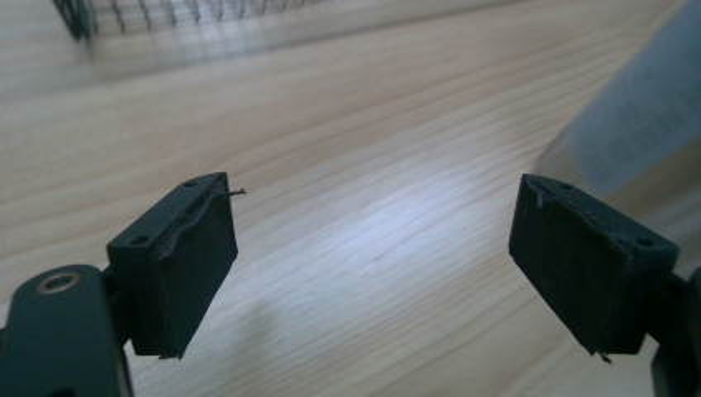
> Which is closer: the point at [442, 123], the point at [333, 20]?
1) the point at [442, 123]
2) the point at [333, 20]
1) the point at [442, 123]
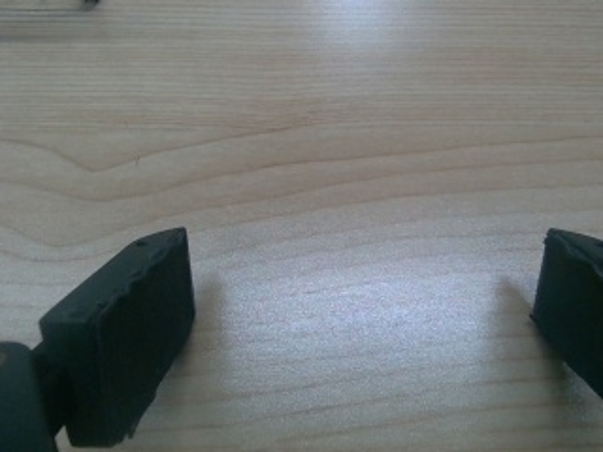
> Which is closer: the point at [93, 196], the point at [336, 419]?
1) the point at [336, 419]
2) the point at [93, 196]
1) the point at [336, 419]
